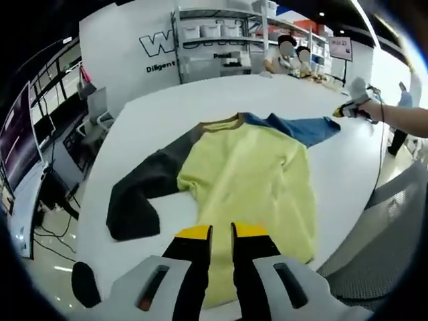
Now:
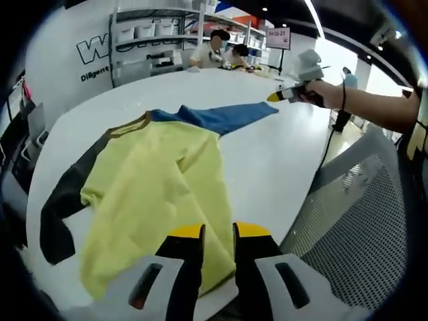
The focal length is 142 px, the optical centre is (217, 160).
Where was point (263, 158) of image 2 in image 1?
[338, 173]
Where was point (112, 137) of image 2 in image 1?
[205, 131]
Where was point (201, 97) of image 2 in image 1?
[283, 106]
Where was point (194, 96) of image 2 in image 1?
[276, 104]
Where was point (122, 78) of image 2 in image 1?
[191, 74]
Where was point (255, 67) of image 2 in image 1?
[321, 77]
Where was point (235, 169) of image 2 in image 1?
[319, 179]
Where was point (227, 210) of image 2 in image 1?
[313, 210]
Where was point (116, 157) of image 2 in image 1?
[215, 151]
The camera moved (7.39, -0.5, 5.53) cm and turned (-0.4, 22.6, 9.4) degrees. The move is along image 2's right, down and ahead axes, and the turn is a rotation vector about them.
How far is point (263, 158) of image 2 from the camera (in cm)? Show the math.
Match in image 1: (338, 173)
Lens distortion: too large to triangulate
Estimated depth: about 26.5 cm
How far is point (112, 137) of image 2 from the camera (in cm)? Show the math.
Match in image 1: (205, 131)
Lens distortion: too large to triangulate
Estimated depth: about 27.8 cm
